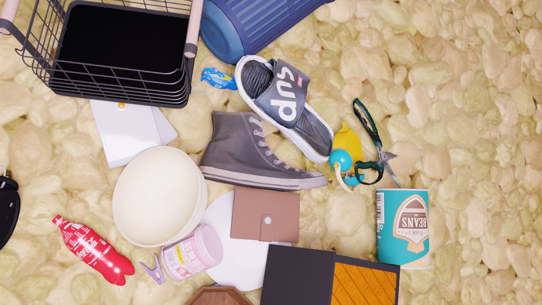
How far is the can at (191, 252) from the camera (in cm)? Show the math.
Edges: (162, 265), (220, 239)
Real span parallel to the image plane ≈ 9.9 cm
Span in the image = √((220 − 162)² + (265 − 239)²) = 64 px
Focal length ≈ 390 px
Distance from the camera = focal length × real span ÷ span in the image = 390 × 9.9 ÷ 64 = 60.3 cm
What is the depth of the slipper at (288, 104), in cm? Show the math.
Edges: (238, 60), (332, 143)
Real span parallel to the image plane ≈ 21.5 cm
Span in the image = √((332 − 238)² + (143 − 60)²) = 125 px
Distance from the camera = focal length × real span ÷ span in the image = 390 × 21.5 ÷ 125 = 67.1 cm
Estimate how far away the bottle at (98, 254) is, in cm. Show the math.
Edges: (52, 220), (126, 280)
Real span parallel to the image plane ≈ 14.3 cm
Span in the image = √((126 − 52)² + (280 − 220)²) = 95 px
Distance from the camera = focal length × real span ÷ span in the image = 390 × 14.3 ÷ 95 = 58.7 cm
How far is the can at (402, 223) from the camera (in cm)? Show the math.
Edges: (400, 188), (403, 268)
Real span parallel to the image plane ≈ 15.6 cm
Span in the image = √((403 − 400)² + (268 − 188)²) = 80 px
Distance from the camera = focal length × real span ÷ span in the image = 390 × 15.6 ÷ 80 = 76.0 cm
